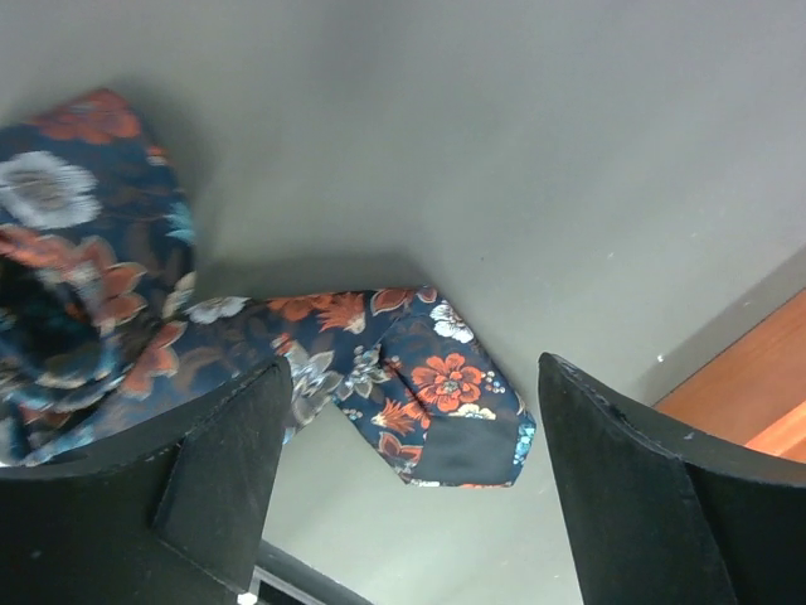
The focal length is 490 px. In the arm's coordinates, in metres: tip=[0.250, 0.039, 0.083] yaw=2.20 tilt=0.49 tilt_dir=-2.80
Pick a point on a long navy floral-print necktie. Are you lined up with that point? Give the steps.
Long navy floral-print necktie: at (107, 347)
Spot straight below the gripper: (394, 302)
Error right in the image ≈ -0.092 m
Error up in the image ≈ 0.006 m (measured in the arm's xy plane; from this camera angle, the point appears below the landing spot)
Image right, in the arm's axes = (cos(yaw), sin(yaw)) = (cos(2.20), sin(2.20)) = (-0.589, 0.808)
Image up, in the arm's axes = (-sin(yaw), cos(yaw)) = (-0.808, -0.589)
Move = error right × image right + error up × image up = -0.092 × (-0.589, 0.808) + 0.006 × (-0.808, -0.589) = (0.049, -0.078) m
New position = tip + move = (0.250, 0.039) + (0.049, -0.078) = (0.299, -0.039) m
Length of the move = √(0.049² + (-0.078)²) = 0.092 m
Lined up (within 0.02 m)? 0.092 ≥ 0.02, so no
